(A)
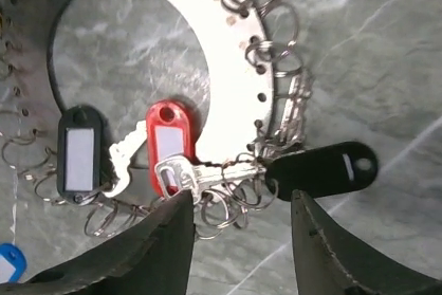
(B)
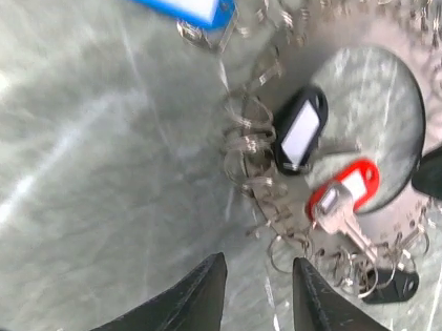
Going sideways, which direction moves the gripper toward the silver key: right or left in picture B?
right
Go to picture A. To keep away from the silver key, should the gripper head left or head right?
right
